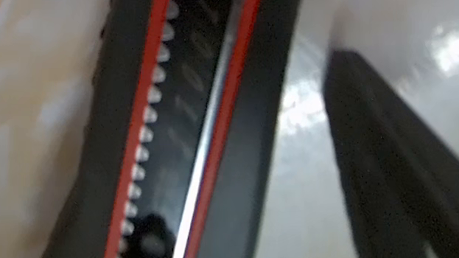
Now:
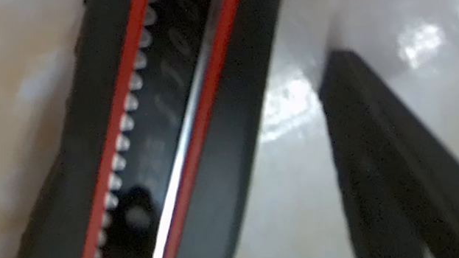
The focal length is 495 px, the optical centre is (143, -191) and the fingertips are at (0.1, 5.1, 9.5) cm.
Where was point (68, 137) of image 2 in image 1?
[85, 168]
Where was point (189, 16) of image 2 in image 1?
[202, 53]
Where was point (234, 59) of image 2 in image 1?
[245, 95]
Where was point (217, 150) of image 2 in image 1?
[230, 184]
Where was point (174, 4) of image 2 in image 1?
[187, 41]
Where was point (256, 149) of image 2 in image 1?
[269, 184]
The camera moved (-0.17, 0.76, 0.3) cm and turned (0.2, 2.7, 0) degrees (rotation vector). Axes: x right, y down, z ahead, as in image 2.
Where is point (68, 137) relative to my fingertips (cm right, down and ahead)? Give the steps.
In image 1: (85, 168)
Lens distortion: small, but non-square pixels can throw off triangulation
Estimated depth: about 8.8 cm
Right of the camera: about -1.4 cm
Down from the camera: about 5.5 cm
From the fingertips = (right, down, depth) - fingertips = (-1.4, 5.5, 8.8) - (0.1, 5.1, 9.5) = (-1.5, 0.4, -0.7) cm
Between the fingers? yes
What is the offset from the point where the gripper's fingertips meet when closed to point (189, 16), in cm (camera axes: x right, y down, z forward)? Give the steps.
In image 1: (202, 53)
Lens distortion: small, but non-square pixels can throw off triangulation
Estimated depth: about 8.5 cm
Right of the camera: about 0.8 cm
Down from the camera: about 3.3 cm
From the fingertips = (right, down, depth) - fingertips = (0.8, 3.3, 8.5) - (0.1, 5.1, 9.5) = (0.7, -1.8, -1.0) cm
Between the fingers? no
